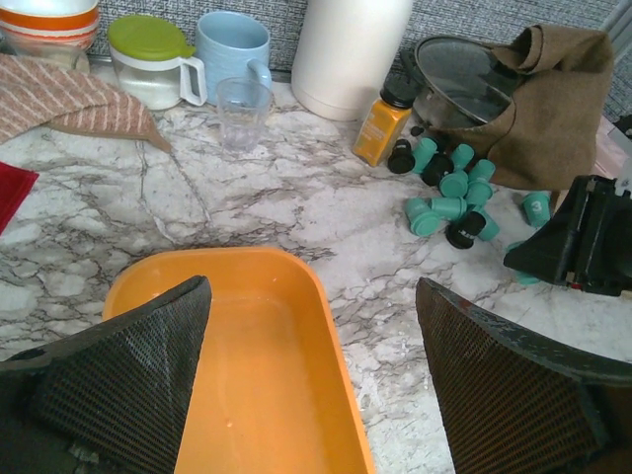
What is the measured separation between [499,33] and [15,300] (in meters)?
0.814

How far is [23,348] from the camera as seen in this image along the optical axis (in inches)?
11.58

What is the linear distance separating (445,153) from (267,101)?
0.879ft

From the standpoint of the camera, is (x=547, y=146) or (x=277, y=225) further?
(x=547, y=146)

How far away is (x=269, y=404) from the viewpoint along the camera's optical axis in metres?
0.314

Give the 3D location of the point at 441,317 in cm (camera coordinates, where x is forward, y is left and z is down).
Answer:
(11.8, -3.9, 2.4)

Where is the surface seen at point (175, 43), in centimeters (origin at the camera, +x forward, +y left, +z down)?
(44.0, 16.1, -22.3)

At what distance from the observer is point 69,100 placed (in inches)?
15.57

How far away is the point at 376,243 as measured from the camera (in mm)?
451

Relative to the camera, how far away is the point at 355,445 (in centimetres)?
26.1

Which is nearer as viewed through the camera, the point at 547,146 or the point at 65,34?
the point at 65,34

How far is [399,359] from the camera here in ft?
1.219

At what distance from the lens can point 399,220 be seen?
484mm

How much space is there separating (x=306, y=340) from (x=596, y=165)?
572 millimetres

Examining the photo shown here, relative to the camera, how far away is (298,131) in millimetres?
535

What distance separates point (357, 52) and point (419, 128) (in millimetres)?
167

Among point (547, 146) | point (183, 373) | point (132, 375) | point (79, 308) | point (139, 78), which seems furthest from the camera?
point (547, 146)
